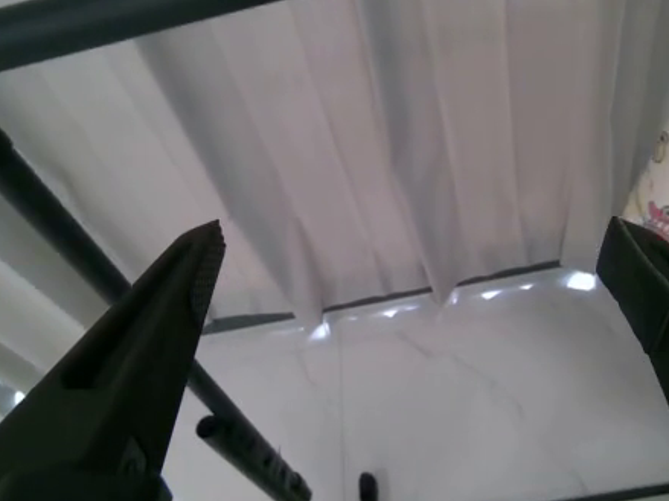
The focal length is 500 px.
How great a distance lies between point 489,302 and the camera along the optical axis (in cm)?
134.1

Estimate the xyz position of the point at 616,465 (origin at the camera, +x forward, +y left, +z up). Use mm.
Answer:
(984, -594, -454)

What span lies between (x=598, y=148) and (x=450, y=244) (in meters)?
0.431

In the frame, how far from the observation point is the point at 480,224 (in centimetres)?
128.4

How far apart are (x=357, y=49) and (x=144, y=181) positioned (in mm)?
564

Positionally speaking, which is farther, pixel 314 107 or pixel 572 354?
pixel 572 354

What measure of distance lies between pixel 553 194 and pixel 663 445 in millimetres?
618

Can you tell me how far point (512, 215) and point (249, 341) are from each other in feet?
2.735

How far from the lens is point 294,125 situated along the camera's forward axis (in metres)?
1.054

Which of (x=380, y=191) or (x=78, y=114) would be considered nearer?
(x=78, y=114)

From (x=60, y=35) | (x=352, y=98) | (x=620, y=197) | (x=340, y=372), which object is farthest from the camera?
(x=340, y=372)

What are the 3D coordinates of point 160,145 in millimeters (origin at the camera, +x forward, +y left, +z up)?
(1059, 362, 220)

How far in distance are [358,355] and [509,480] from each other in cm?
48.9

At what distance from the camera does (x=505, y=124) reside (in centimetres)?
106.9

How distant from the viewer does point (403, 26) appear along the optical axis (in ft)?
2.970

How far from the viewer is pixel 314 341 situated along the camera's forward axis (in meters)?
1.414

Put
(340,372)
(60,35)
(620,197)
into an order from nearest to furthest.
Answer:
1. (60,35)
2. (620,197)
3. (340,372)

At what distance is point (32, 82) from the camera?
3.170 ft

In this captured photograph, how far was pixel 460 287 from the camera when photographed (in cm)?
139.2

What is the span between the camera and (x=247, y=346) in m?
1.470

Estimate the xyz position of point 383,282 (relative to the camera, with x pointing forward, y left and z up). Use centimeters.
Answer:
(140.7, -14.2, -9.4)

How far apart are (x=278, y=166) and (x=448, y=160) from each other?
1.298ft

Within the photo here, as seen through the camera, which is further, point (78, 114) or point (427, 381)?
point (427, 381)
